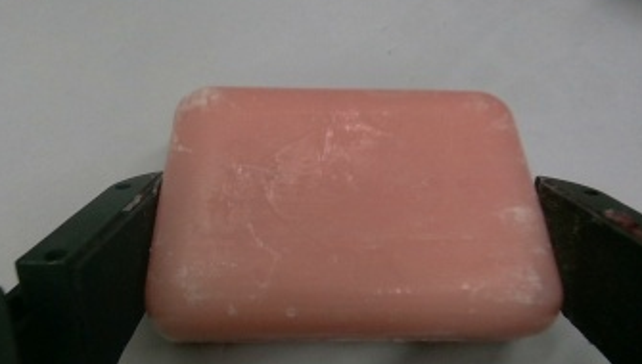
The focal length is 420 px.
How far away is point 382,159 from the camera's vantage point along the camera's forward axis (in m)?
0.082

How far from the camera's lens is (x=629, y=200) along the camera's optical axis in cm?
11.7

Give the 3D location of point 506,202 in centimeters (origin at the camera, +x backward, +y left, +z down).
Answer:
(-8.0, -3.5, 0.4)

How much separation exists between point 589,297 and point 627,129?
7.7 centimetres

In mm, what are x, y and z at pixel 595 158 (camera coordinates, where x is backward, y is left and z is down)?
(-123, -80, -7)

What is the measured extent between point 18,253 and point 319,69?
0.097 metres

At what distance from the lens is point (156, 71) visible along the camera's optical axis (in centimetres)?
12.7

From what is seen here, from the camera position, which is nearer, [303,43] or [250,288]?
[250,288]

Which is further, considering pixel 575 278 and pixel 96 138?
pixel 96 138

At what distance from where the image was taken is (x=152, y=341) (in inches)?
3.67

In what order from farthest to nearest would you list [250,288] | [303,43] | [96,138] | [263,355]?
[303,43]
[96,138]
[263,355]
[250,288]

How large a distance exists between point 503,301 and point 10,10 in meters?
0.170

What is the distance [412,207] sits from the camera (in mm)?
78

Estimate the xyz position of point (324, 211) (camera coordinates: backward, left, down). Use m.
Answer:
(-0.076, -0.001, 0.005)

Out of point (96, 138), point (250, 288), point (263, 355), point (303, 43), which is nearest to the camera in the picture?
point (250, 288)

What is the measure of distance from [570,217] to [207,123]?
0.072 m

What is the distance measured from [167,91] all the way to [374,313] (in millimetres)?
92

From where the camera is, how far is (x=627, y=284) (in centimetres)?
7.0

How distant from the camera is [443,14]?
0.478 feet

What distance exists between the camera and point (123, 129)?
11.7 centimetres

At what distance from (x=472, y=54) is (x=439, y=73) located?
0.015 metres

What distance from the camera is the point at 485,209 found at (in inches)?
3.11

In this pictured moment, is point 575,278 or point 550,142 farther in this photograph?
point 550,142
